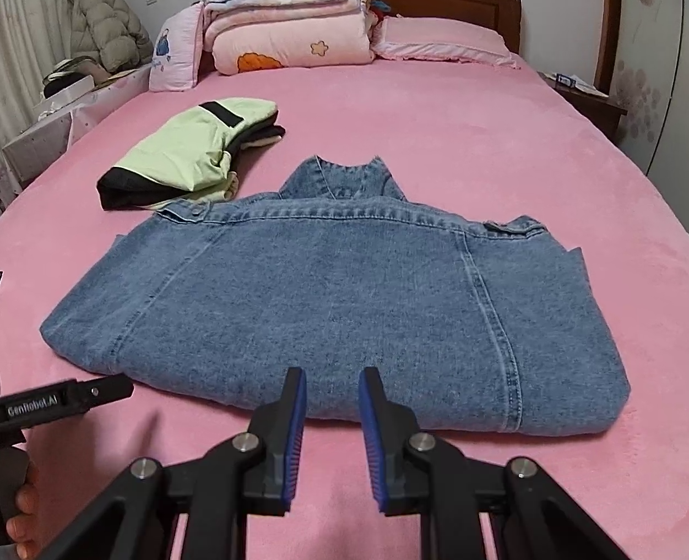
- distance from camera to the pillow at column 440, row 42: 113 cm
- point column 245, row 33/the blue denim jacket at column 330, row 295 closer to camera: the blue denim jacket at column 330, row 295
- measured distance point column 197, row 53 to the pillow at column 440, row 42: 101 cm
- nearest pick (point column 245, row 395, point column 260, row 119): point column 245, row 395
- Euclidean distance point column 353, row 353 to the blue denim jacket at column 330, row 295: 7 cm
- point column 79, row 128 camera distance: 89 cm
